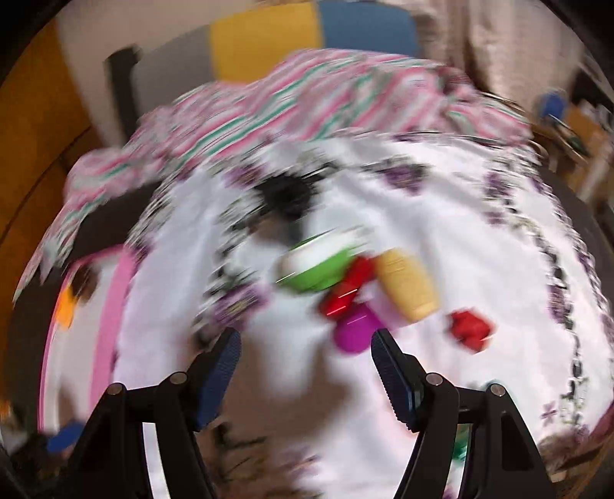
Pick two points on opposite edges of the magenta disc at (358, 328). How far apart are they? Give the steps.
True size ≈ 4.1 cm
Endpoints: (339, 349), (374, 311)
Size in pixels = √((374 - 339)² + (349 - 311)²) = 52 px
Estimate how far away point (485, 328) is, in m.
0.165
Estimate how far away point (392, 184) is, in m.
0.290
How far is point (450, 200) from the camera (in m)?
0.264
